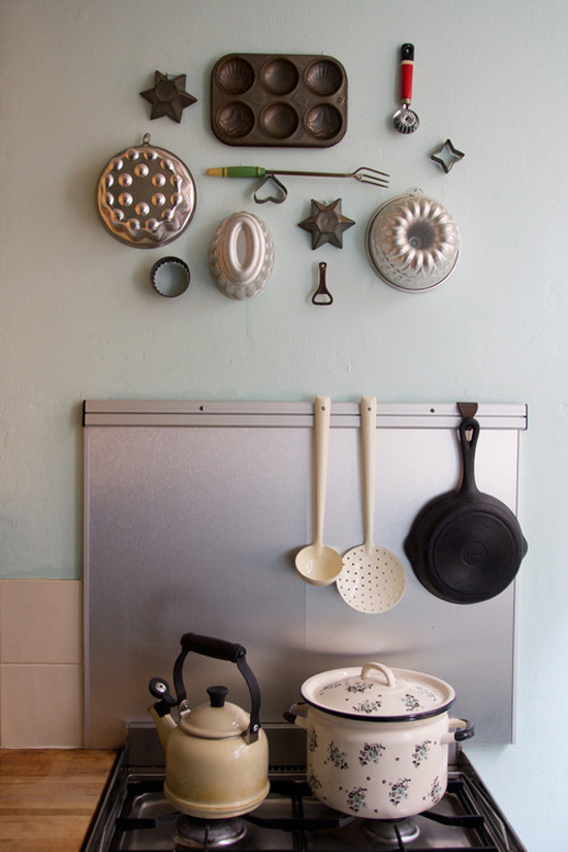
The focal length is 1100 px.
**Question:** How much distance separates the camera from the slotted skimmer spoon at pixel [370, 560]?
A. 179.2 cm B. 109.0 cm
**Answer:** A. 179.2 cm

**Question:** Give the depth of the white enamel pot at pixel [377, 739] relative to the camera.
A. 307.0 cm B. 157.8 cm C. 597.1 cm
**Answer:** B. 157.8 cm

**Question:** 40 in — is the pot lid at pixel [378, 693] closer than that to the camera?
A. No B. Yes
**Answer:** A. No

